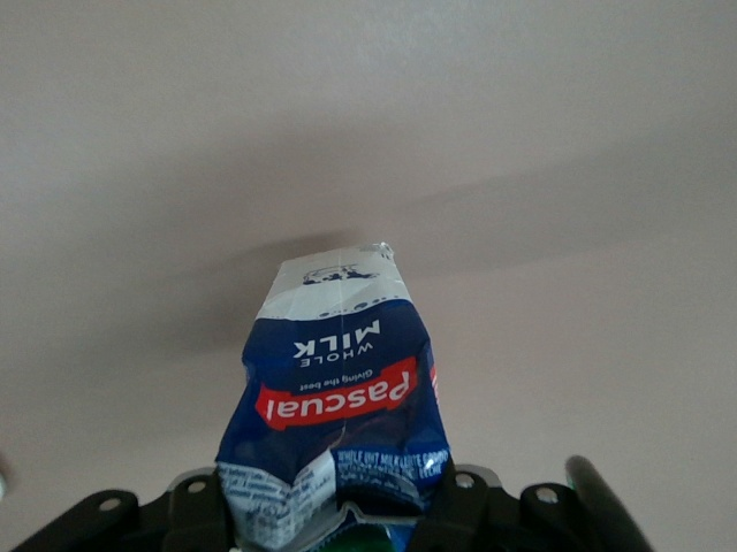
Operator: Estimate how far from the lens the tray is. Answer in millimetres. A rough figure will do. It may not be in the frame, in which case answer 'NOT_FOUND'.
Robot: NOT_FOUND
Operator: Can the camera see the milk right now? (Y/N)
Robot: Y
